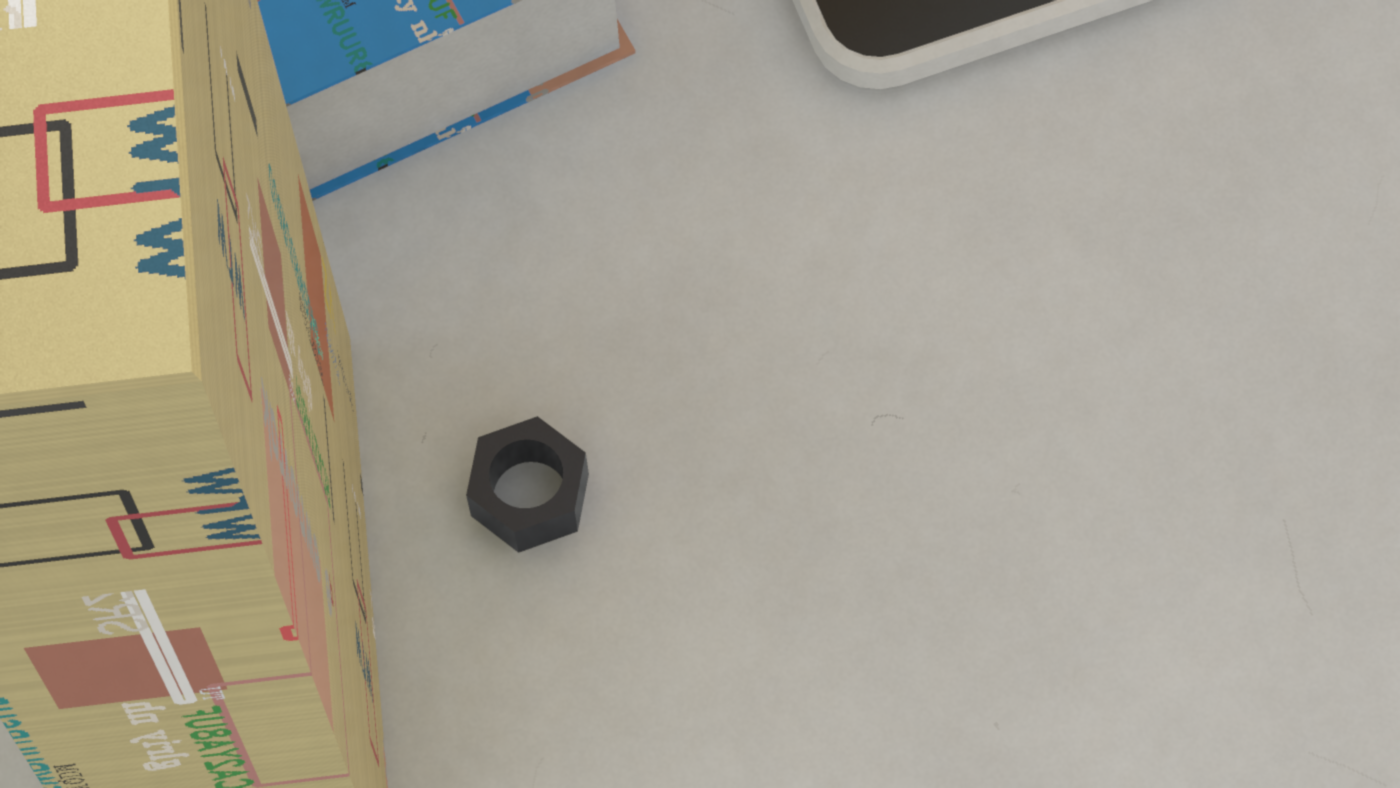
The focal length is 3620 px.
[request] Is the spot at x=129, y=764 nearer the camera than the nut seen at x=515, y=452, or is it the reverse?
[reply] The spot at x=129, y=764.
[request] Estimate the camera's range to the spot at x=514, y=150. [cm] No need to be exact.
[reply] 56 cm.
[request] As seen in the photo, which lies farther from the camera: the spot at x=32, y=150 or the spot at x=524, y=539?
[reply] The spot at x=524, y=539.
[request] Which is nearer to the camera, would you say: the spot at x=41, y=776 or the spot at x=640, y=437?
[reply] The spot at x=41, y=776.
